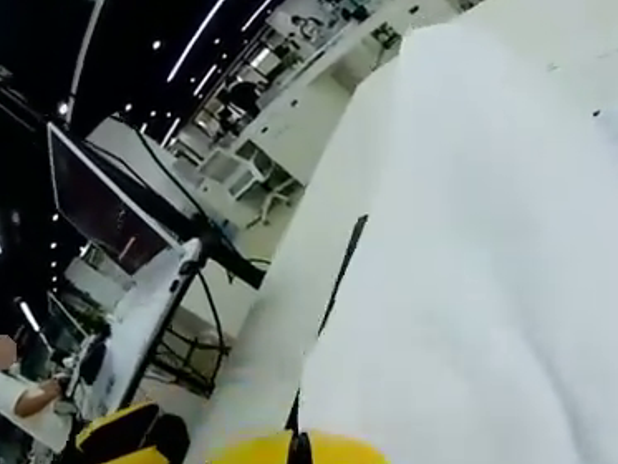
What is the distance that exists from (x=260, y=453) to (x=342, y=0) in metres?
5.871

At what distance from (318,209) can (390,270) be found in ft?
0.856

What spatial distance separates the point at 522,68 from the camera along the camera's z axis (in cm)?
35.4

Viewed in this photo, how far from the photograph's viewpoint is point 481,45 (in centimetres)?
50.2

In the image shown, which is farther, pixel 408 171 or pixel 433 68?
pixel 433 68

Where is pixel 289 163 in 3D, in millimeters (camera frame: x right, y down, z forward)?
(-159, -570, 2848)

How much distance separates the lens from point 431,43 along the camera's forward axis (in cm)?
73.3

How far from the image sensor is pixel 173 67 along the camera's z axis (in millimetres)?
5000

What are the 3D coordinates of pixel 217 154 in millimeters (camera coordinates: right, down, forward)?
(-830, -731, 3122)

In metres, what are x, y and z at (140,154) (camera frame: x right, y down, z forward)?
(-2.292, -1.131, 4.358)

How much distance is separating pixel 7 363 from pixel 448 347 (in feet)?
7.688

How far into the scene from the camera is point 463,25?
65.7 cm

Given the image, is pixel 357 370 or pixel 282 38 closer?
pixel 357 370

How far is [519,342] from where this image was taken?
0.165 meters

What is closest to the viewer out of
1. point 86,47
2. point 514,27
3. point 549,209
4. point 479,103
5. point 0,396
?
point 549,209

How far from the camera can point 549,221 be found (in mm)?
198

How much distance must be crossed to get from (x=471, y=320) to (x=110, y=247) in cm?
58.5

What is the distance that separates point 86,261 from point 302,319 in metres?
5.776

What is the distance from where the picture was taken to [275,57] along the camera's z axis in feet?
17.991

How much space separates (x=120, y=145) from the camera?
13.872 feet

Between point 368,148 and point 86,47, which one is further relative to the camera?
point 86,47

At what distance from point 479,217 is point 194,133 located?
19.732ft

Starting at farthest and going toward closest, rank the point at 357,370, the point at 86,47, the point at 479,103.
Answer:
the point at 86,47 > the point at 479,103 > the point at 357,370
